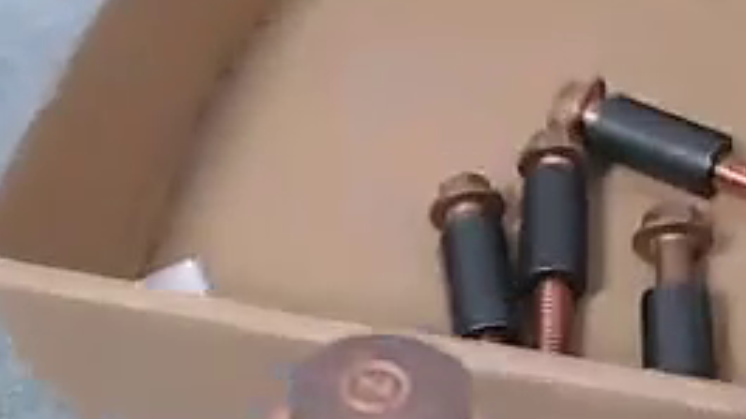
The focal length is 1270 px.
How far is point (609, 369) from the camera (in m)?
0.246
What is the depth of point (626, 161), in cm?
34.5
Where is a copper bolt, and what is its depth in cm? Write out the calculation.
Pixel: (677, 234)
Edges: (674, 203), (674, 282)
Apparent span = 282 - 203 = 79 px
Real span ≈ 2.1 cm
Depth = focal length · real span / apparent span = 1270 · 2.1 / 79 = 33.8 cm
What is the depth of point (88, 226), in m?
0.335
